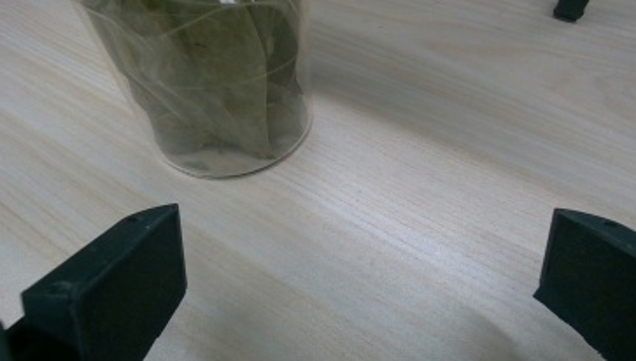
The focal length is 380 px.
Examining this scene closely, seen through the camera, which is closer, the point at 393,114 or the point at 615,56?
the point at 393,114

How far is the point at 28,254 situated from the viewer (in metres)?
0.121

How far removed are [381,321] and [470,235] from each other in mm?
42

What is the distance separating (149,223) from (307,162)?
0.076m

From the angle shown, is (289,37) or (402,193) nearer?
(289,37)

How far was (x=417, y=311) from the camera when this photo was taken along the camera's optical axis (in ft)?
0.352

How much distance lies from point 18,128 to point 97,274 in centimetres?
13.6

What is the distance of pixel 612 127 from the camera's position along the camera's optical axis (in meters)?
0.150

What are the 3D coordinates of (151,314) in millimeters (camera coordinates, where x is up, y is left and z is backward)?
(-25, 31, -71)

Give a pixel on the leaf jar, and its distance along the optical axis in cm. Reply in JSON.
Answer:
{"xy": [211, 79], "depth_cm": 10.7}

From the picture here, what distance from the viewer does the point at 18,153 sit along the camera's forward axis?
147 mm

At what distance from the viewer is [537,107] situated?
6.18 inches

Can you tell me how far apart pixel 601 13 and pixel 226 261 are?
22.8cm

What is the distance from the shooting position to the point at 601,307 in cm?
7.1

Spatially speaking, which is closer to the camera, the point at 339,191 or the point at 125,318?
the point at 125,318

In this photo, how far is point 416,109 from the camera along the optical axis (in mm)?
158

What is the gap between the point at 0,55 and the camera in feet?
0.609

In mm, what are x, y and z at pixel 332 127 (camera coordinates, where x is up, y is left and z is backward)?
(21, -6, -152)
